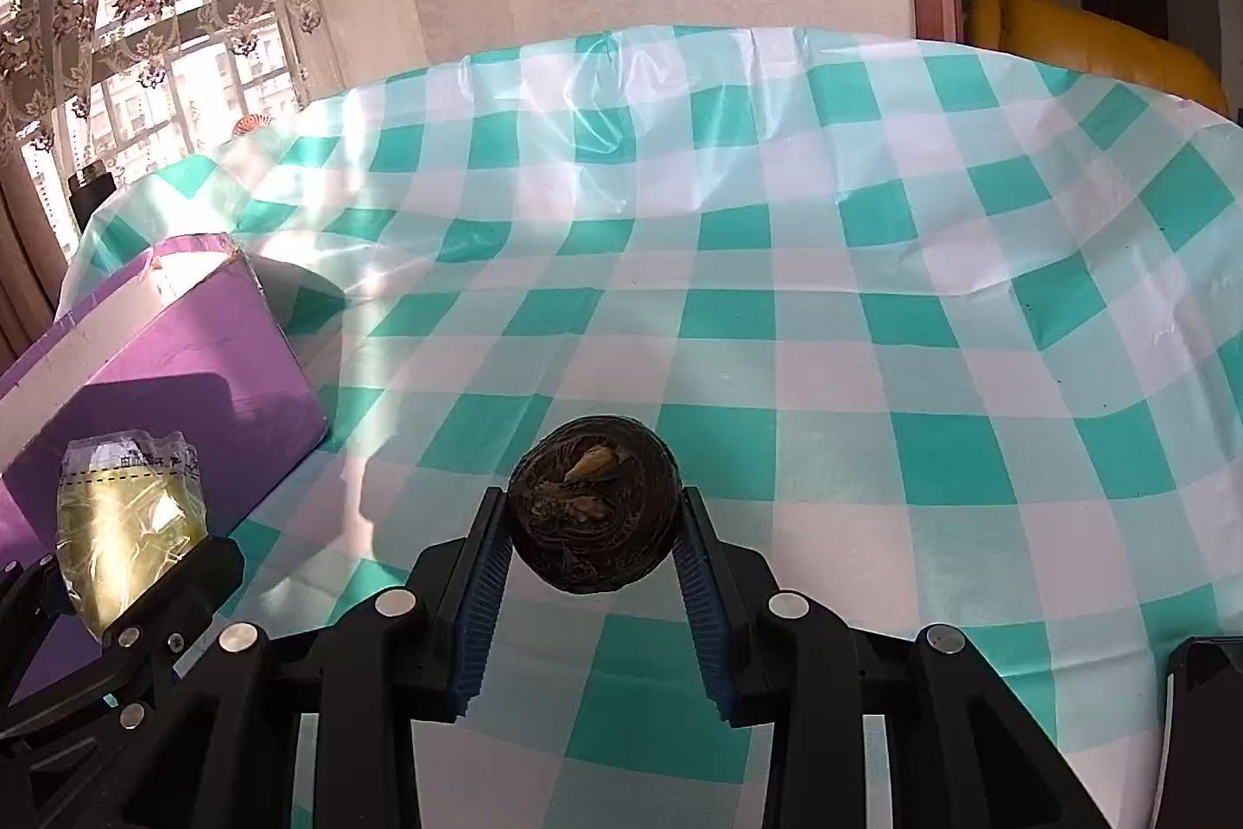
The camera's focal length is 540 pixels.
Q: How must the cloth at (848, 336) translate in the camera frame (left/right, up/down, forward/back) to arrive where the dark round fruit at (593, 528) is? (in millimeters)
A: 145 mm to the left, 52 mm down and 173 mm back
Q: Is the dark round fruit at (593, 528) too wide to go between the gripper's fingers at their full opening of 94 mm?
A: no
